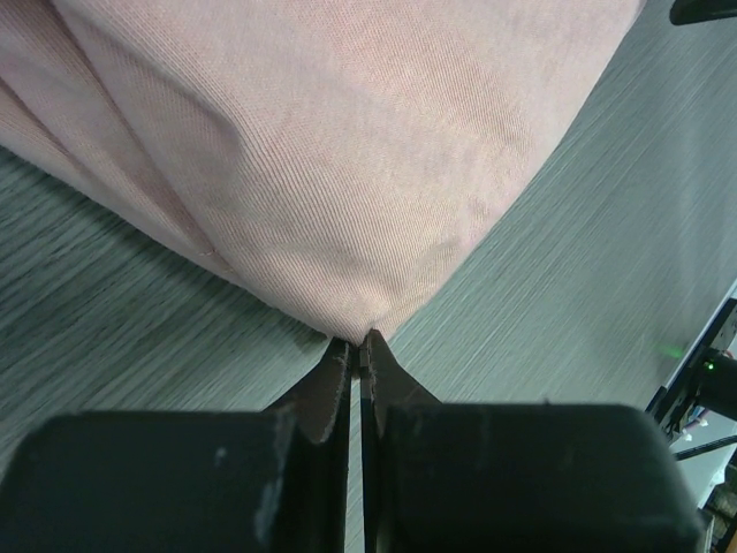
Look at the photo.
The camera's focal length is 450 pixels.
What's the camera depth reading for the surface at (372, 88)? About 10.0 cm.
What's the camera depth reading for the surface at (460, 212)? About 12.5 cm.
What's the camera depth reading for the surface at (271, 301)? About 11.3 cm.
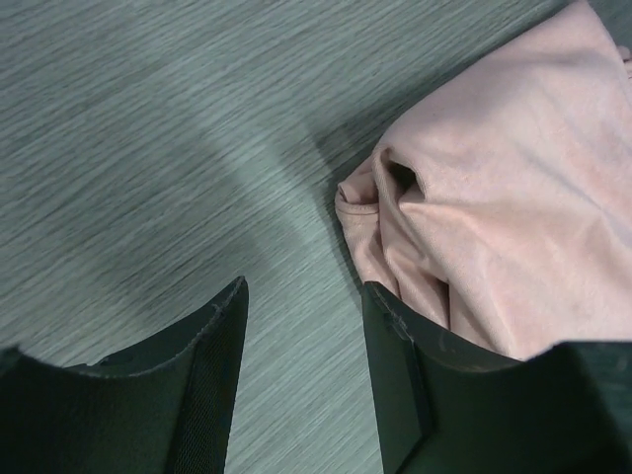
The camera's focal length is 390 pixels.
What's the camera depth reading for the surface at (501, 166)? About 17.1 cm.
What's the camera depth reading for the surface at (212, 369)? About 9.2 cm.
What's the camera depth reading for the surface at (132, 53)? About 15.1 cm.
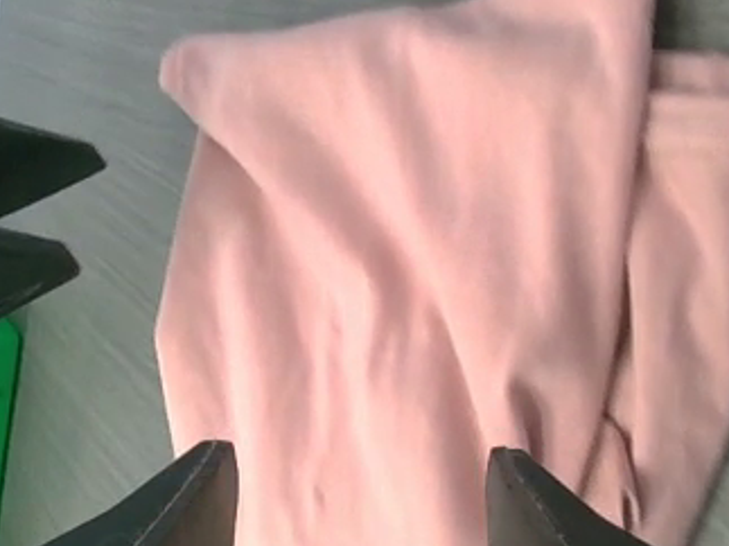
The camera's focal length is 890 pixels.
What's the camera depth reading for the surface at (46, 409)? About 62.9 cm.
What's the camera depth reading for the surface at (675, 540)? About 21.8 cm.
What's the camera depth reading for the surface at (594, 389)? About 22.6 cm.
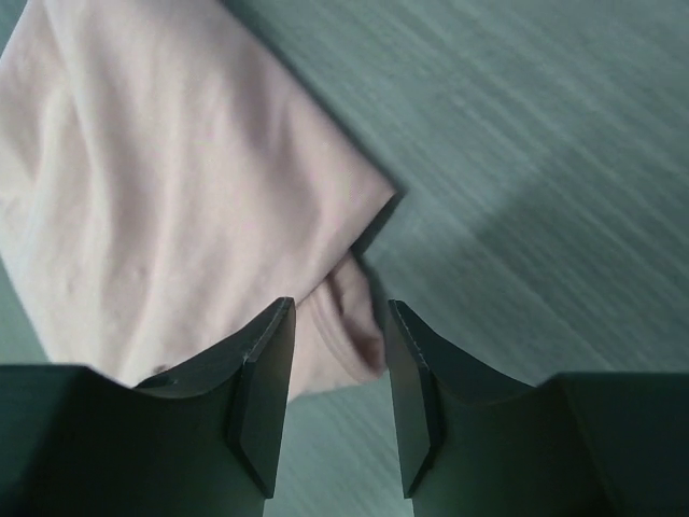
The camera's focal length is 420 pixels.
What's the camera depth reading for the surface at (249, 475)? About 8.1 cm.
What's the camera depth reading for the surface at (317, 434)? About 21.3 cm.
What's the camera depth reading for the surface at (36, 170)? About 23.6 cm.
